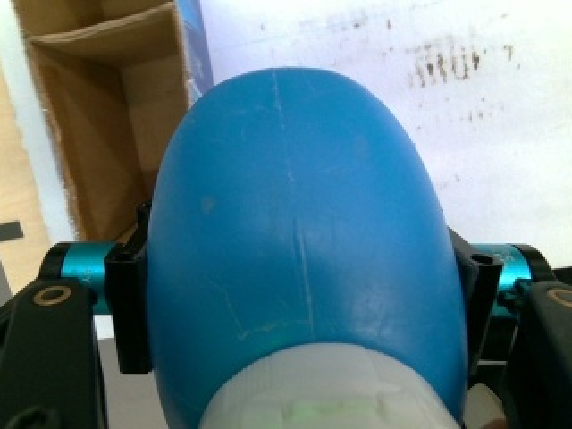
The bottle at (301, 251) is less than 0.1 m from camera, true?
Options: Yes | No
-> Yes
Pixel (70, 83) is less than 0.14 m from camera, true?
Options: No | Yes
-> No
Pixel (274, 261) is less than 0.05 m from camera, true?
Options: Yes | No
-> No
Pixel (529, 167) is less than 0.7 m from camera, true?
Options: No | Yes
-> Yes
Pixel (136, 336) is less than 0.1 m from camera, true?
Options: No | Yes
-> Yes
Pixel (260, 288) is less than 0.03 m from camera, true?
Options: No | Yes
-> No
